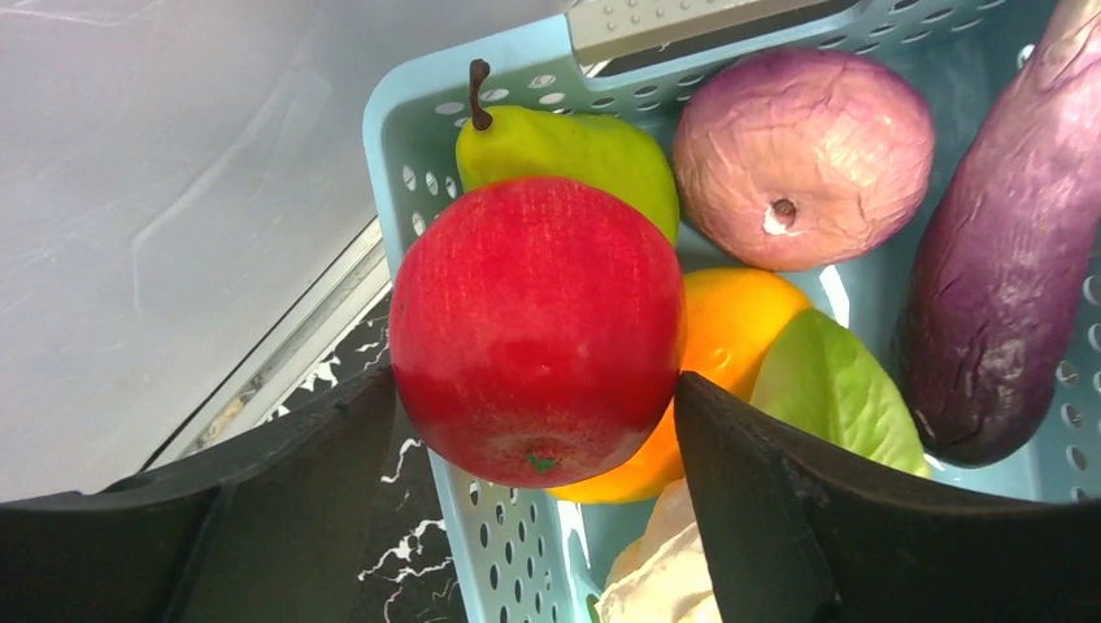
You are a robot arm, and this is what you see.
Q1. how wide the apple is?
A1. ~6.6 cm

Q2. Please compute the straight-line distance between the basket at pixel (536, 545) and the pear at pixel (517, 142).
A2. ~16.1 cm

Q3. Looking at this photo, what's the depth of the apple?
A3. ~11.0 cm

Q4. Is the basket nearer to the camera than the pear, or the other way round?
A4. the pear

